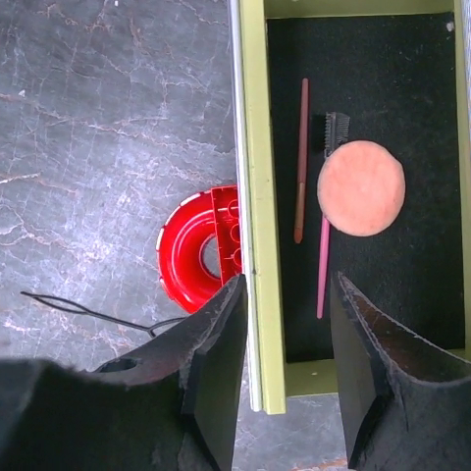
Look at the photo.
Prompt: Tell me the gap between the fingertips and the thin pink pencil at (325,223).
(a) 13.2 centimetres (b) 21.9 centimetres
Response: (a)

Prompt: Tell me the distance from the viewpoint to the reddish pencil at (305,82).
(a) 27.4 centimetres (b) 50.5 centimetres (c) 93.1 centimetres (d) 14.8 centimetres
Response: (a)

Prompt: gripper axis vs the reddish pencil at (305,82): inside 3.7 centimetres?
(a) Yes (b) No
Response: (a)

